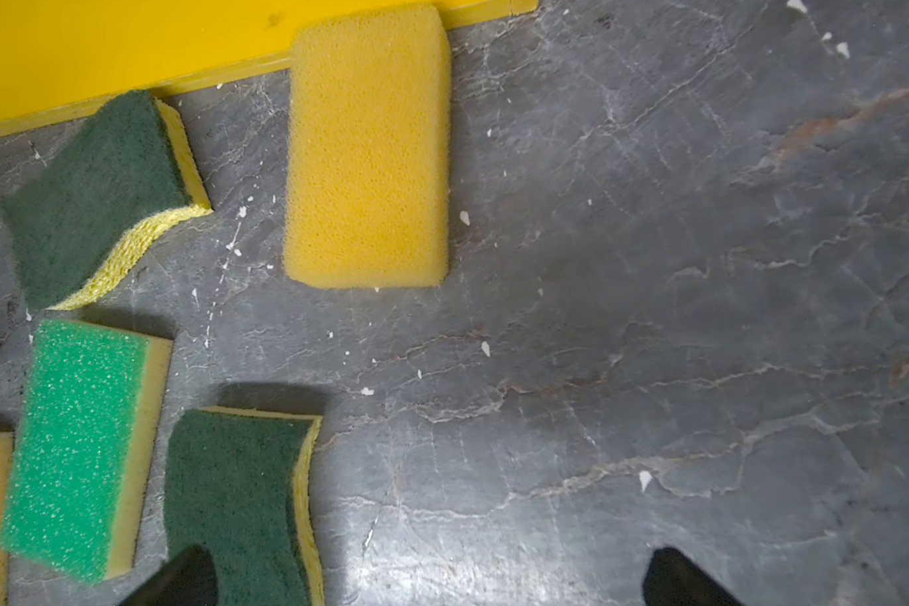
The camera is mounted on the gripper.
<question>If the yellow sponge located at (365,225) slides right in the image, does the sideways gap between it and the dark green sponge located at (119,187) get smaller?</question>
<answer>No</answer>
<question>When passing the yellow sponge located at (365,225) over to the bright green sponge located at (97,380), does the object travel rightward in the photo?</question>
<answer>No</answer>
<question>To extend this photo's scene beyond the gripper, continuing away from the dark green sponge located at (119,187), should I add canvas on the right or left edge?</question>
<answer>Right</answer>
<question>If the bright green sponge located at (97,380) were dragged vertically to the bottom of the photo, would the bottom-right quarter contain it?</question>
<answer>No</answer>
